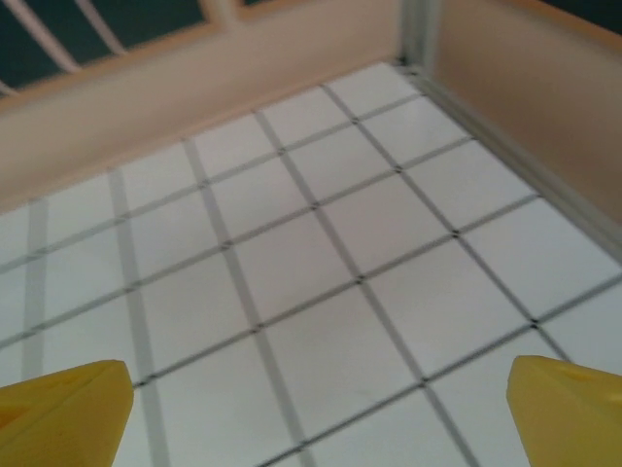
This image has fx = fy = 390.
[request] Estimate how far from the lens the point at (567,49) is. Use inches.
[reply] It's roughly 14.2 inches from the lens.
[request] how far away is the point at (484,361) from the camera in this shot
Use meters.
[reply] It's about 0.286 meters away.
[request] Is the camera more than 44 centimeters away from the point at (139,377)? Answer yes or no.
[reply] no
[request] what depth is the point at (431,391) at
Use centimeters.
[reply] It's about 28.0 centimeters away.
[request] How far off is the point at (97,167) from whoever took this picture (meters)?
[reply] Its depth is about 0.500 meters.
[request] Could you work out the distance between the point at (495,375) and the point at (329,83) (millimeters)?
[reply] roughly 416 millimeters
